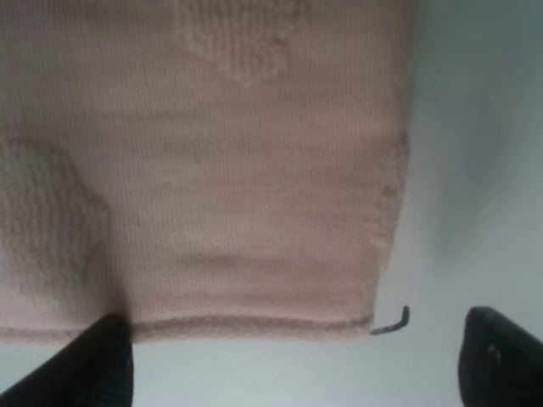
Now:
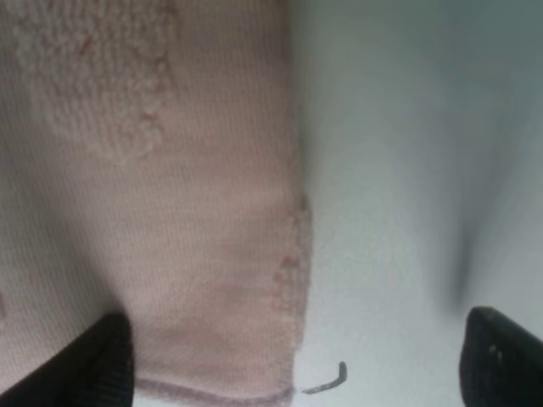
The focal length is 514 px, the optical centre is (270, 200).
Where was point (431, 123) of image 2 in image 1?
[530, 76]
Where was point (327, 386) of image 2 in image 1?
[390, 328]
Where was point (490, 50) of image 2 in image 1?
out of view
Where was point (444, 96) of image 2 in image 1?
out of view
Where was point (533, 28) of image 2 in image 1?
out of view
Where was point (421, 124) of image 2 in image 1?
[521, 76]
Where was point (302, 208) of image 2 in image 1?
[403, 142]
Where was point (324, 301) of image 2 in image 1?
[402, 242]
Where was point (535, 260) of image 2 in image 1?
out of view
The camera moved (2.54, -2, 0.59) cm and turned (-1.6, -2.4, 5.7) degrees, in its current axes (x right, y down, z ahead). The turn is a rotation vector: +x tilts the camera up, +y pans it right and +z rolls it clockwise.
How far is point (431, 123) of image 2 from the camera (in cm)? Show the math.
Match in image 1: (530, 76)
Lens distortion: small
With the camera's turn undone = (530, 76) rotated by (1.6, 2.4, -5.7) degrees = (545, 31)
Shift in x = 545 - 431 = 114 px
Pixels from centre = 545 - 270 = 275 px
Depth = (focal length · move right - pixels from centre · move ahead) / shift = (514 · 2.54 - 275 · 0.59) / 114 = (1305.56 - 162.25) / 114 = 1143.31 / 114 = 10.0 cm
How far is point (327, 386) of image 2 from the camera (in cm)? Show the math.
Match in image 1: (390, 328)
Lens distortion: small
With the camera's turn undone = (390, 328) rotated by (1.6, 2.4, -5.7) degrees = (424, 301)
Shift in x = 424 - 327 = 97 px
Pixels from centre = 424 - 270 = 154 px
Depth = (focal length · move right - pixels from centre · move ahead) / shift = (514 · 2.54 - 154 · 0.59) / 97 = (1305.56 - 90.86) / 97 = 1214.7 / 97 = 12.5 cm
